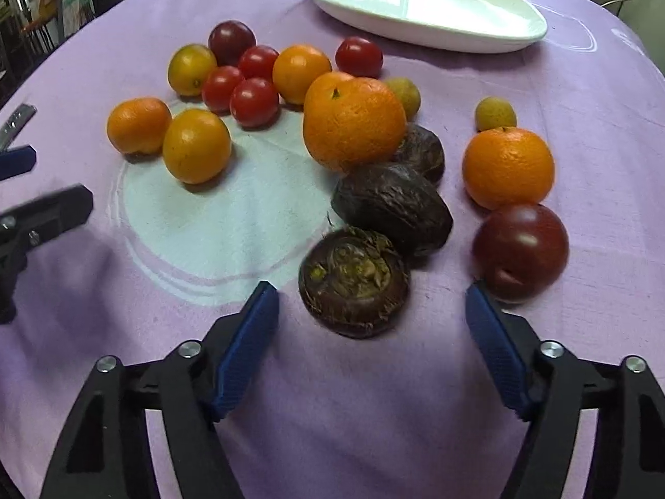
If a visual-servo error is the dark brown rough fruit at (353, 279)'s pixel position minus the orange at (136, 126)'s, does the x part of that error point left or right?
right
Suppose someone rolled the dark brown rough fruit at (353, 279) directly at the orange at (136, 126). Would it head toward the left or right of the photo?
left
